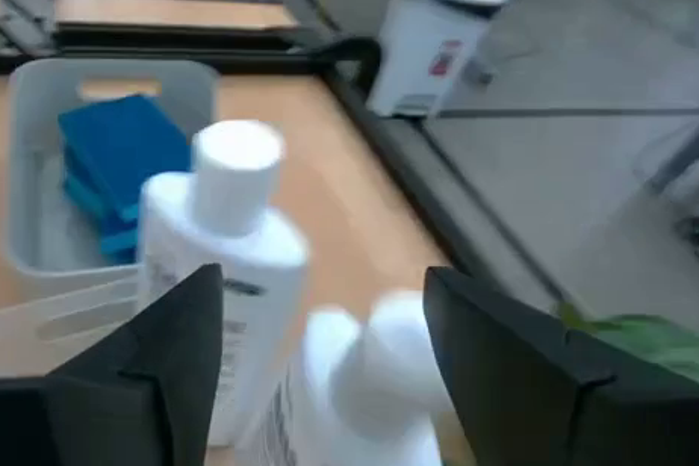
Operator: The blue sponges near [114, 168] closer than 16 cm to the fingertips? (Y/N)
Robot: N
